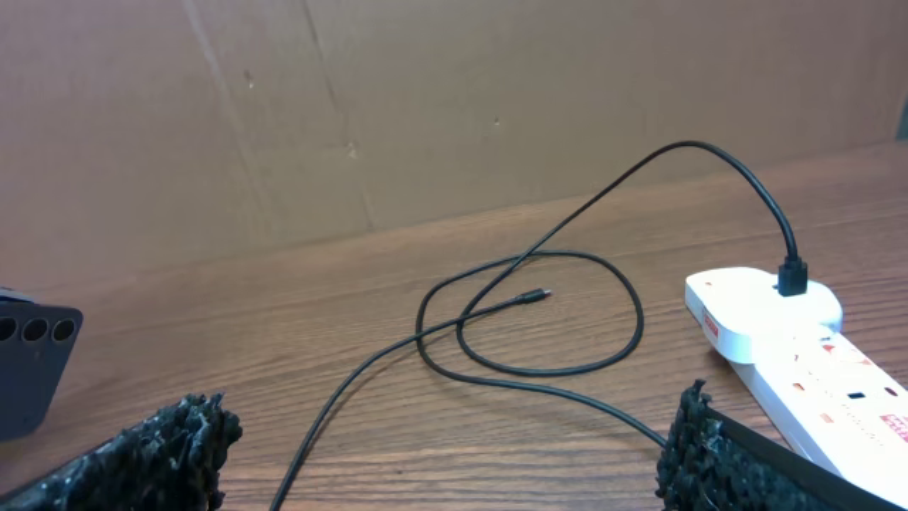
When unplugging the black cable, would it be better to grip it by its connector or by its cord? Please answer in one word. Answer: Connector
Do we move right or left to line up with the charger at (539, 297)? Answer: right
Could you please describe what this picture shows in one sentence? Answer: A black cable lies loosely looped on a wooden surface, with one end plugged into a white adapter on a white power strip at the right, while two dark, rough-textured gripper fingers reach in from the bottom and a dark object with three round holes sits at the left edge.
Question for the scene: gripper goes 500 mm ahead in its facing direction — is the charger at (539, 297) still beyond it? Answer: no
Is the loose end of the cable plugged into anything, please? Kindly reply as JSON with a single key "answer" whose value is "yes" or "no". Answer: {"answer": "no"}
